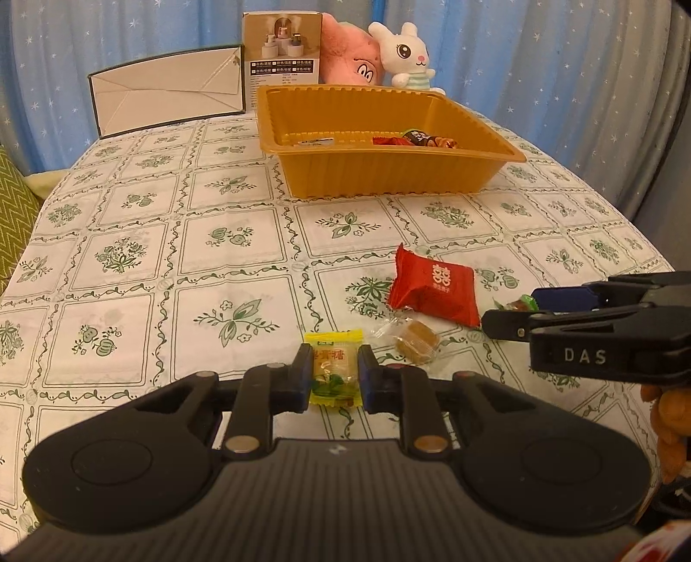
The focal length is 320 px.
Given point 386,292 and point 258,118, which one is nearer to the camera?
point 386,292

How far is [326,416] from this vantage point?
15.8cm

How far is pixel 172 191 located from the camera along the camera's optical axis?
0.301m

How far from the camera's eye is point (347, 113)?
1.338 ft

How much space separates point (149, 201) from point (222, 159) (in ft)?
0.348

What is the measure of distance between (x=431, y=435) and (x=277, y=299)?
0.163m

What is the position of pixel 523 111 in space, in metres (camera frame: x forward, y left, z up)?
(0.787, -0.577, 0.502)

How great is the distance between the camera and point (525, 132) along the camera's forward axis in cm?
83.0

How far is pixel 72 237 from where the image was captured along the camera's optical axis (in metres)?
0.239

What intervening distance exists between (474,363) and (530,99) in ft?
3.136

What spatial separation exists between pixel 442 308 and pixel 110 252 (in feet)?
0.890

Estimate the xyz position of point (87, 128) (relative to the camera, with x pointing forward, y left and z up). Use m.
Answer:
(0.758, 0.840, 0.486)

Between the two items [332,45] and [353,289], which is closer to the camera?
[353,289]

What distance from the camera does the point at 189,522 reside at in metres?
0.036

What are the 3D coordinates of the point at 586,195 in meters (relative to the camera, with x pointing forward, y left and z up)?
(0.397, -0.405, 0.126)

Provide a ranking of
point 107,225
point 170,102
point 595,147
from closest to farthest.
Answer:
point 107,225 < point 170,102 < point 595,147

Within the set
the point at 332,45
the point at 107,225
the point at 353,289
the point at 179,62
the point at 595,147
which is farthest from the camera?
the point at 595,147

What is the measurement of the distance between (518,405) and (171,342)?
187 mm

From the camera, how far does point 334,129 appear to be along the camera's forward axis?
0.418 meters

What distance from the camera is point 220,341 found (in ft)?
0.606

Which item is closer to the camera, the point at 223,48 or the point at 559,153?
the point at 223,48

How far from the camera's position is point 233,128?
431mm

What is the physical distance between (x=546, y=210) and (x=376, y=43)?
0.442 metres
